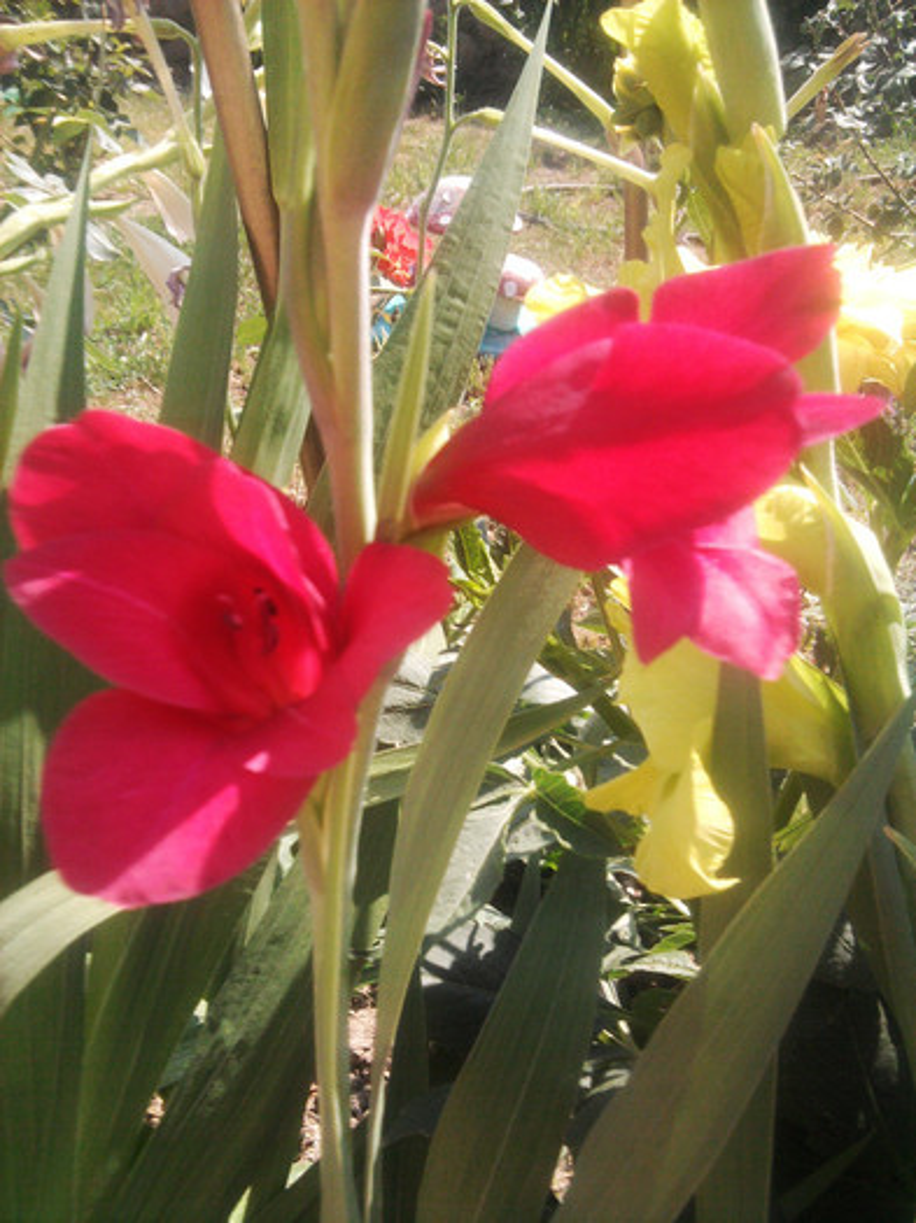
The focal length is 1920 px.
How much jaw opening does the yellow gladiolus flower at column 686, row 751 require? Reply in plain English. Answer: Measured across, the yellow gladiolus flower at column 686, row 751 comes to 7.4 cm.
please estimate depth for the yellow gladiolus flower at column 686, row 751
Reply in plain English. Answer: The camera sees the yellow gladiolus flower at column 686, row 751 at a depth of 56.4 cm.
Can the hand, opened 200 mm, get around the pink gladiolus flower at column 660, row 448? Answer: Yes.
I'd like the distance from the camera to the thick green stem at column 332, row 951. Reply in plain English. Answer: The range from the camera to the thick green stem at column 332, row 951 is 50.6 cm.
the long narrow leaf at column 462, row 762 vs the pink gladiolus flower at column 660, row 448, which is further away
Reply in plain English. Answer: Between the pink gladiolus flower at column 660, row 448 and the long narrow leaf at column 462, row 762, the one that lies farther from the camera is the long narrow leaf.
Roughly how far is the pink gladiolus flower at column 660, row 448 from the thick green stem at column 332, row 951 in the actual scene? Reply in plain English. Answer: As the crow flies, the pink gladiolus flower at column 660, row 448 to the thick green stem at column 332, row 951 is 16.4 cm.
